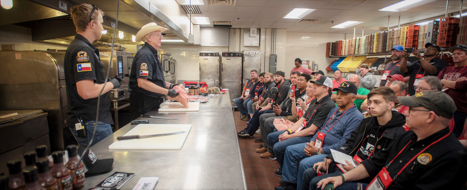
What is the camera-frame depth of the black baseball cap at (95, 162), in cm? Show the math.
Edges: (77, 151), (112, 165)
True size across the view ~ 17.6 cm
Size in pixels = sqrt((112 - 77)**2 + (165 - 151)**2) = 38 px
Focal length ~ 210 px
Depth = focal length * true size / size in pixels = 210 * 17.6 / 38 = 97.3 cm
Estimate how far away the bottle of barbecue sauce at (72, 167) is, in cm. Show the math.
Edges: (67, 146), (81, 186)
True size across the view ~ 16.8 cm
Size in pixels = sqrt((81 - 67)**2 + (186 - 146)**2) = 42 px
Depth = focal length * true size / size in pixels = 210 * 16.8 / 42 = 84.0 cm
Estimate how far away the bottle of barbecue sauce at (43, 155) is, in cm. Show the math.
Edges: (38, 145), (50, 170)
True size across the view ~ 9.4 cm
Size in pixels = sqrt((50 - 38)**2 + (170 - 145)**2) = 28 px
Depth = focal length * true size / size in pixels = 210 * 9.4 / 28 = 70.5 cm
